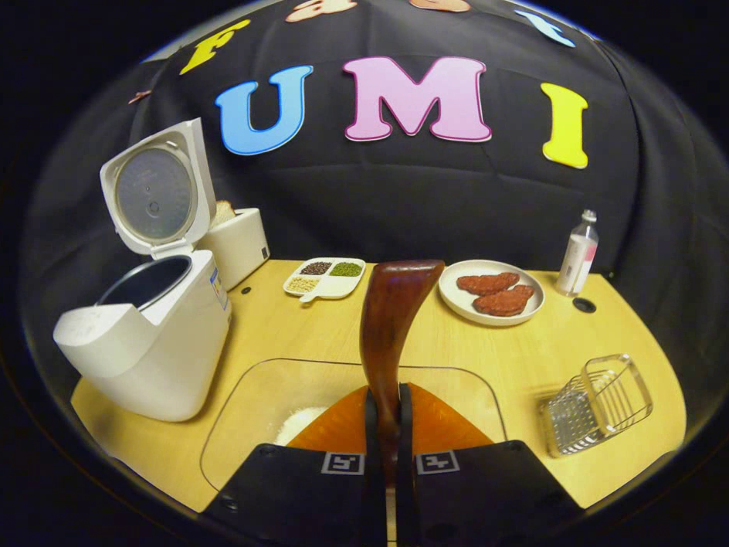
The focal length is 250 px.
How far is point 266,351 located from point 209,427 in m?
0.163

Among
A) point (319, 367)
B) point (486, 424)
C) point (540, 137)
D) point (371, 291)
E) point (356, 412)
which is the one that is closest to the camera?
point (371, 291)

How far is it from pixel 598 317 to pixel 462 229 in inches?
16.00

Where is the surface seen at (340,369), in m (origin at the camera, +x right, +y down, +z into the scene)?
(-0.033, 0.140, 0.297)

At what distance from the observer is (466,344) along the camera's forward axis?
0.310 meters

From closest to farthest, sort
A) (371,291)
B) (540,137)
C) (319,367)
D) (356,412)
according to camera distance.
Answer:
(371,291)
(356,412)
(319,367)
(540,137)

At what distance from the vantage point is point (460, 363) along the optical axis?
281 millimetres

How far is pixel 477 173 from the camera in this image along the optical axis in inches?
19.89

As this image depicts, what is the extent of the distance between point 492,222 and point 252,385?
0.635m

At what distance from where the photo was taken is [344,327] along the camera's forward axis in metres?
0.376

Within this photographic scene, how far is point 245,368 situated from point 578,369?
0.463 metres

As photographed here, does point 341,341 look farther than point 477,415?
Yes

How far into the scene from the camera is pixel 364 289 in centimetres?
47.2

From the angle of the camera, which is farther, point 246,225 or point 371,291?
point 246,225

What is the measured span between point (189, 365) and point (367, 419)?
233 millimetres

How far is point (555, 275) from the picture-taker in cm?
44.0

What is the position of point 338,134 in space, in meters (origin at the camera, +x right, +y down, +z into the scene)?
(-0.071, -0.381, 0.514)

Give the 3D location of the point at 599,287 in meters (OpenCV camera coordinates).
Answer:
(0.523, 0.033, 0.366)

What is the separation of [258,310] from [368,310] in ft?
1.332

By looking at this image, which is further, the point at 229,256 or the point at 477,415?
the point at 229,256

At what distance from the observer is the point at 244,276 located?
1.781 feet

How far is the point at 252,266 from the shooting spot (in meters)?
0.569

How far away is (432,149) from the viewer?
499 mm
